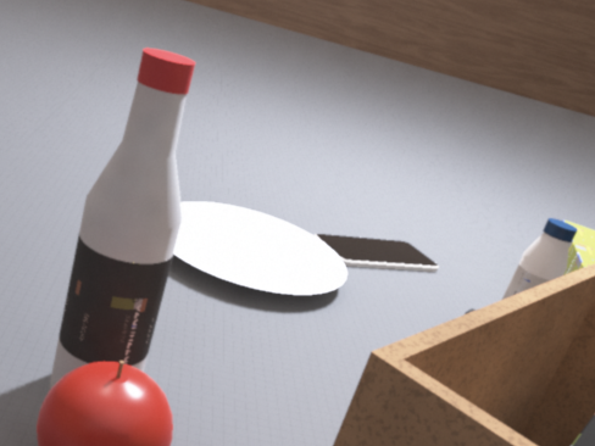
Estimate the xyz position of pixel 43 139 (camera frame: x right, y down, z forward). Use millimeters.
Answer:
(-344, -114, 936)

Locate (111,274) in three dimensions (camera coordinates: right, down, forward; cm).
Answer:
(-11.0, 3.1, 40.9)

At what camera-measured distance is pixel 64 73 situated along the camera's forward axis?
4.382ft

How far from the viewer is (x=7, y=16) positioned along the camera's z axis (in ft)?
5.707

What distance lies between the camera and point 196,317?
611 mm

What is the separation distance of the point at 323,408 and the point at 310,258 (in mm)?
278

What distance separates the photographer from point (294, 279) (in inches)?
29.31

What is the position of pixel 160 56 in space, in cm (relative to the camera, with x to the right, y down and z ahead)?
(-7.5, -9.1, 38.8)

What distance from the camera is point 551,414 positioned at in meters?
0.530

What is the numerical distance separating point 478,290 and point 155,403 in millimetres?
604

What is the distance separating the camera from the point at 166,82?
1.272 feet

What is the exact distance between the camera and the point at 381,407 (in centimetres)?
27.4

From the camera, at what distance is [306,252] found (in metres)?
0.811

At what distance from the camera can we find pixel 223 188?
0.974 m
